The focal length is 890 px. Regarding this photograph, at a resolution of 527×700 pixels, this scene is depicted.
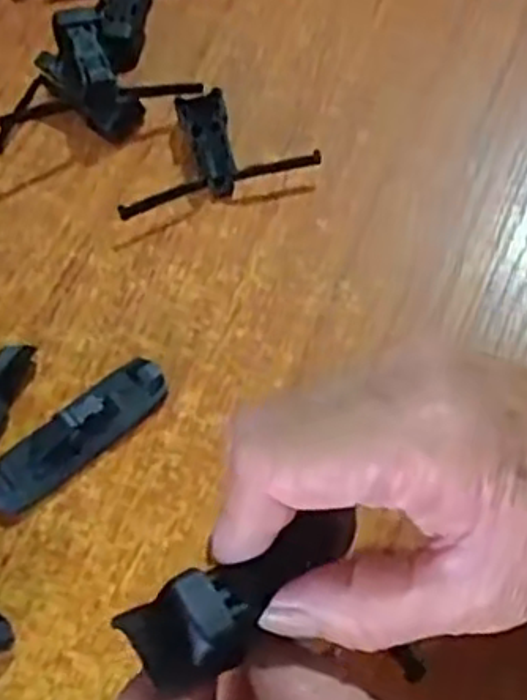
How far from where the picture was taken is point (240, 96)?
1.310ft

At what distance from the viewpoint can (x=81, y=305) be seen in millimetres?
365

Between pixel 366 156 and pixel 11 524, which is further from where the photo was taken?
pixel 366 156

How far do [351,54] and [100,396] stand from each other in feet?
0.638

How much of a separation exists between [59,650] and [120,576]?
3.1 centimetres

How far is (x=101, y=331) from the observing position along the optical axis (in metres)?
0.359

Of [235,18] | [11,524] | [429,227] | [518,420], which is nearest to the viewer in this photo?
[518,420]

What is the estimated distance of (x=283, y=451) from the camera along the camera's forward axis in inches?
8.06

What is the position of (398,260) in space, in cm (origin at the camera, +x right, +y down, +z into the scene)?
(5.5, -3.6, 35.7)

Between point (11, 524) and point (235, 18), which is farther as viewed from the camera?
point (235, 18)

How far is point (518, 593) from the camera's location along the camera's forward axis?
210 millimetres

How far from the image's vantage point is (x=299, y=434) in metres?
0.208

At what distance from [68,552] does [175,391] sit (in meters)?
0.069

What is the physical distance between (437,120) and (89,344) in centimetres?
17.7

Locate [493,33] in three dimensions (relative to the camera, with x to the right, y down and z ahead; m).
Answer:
(0.106, -0.147, 0.404)

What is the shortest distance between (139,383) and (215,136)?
0.113 m

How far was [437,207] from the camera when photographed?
1.206ft

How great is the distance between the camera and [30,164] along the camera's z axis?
1.298ft

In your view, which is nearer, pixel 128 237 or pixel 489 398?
pixel 489 398

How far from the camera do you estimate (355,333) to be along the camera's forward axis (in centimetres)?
34.5

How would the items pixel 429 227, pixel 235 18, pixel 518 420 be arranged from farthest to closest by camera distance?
pixel 235 18 → pixel 429 227 → pixel 518 420

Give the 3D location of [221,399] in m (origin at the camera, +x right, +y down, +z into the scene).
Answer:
(-0.016, 0.019, 0.342)

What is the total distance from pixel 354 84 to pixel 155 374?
0.533 ft
